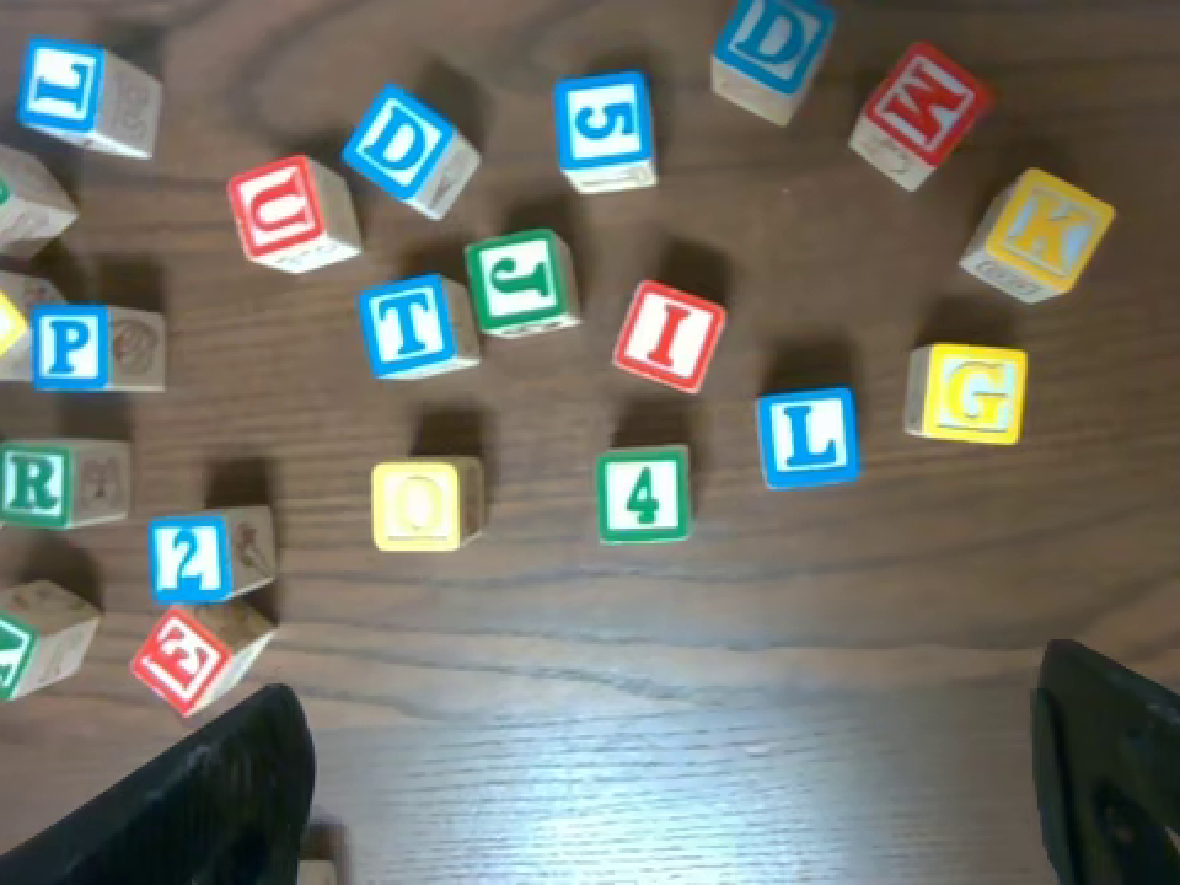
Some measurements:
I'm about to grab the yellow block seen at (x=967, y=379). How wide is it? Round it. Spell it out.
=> three centimetres
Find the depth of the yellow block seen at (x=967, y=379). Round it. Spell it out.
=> twenty-six centimetres
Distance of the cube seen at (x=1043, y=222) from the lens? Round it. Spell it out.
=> twenty-five centimetres
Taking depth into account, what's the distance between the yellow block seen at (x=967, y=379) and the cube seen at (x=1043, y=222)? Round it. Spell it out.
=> five centimetres
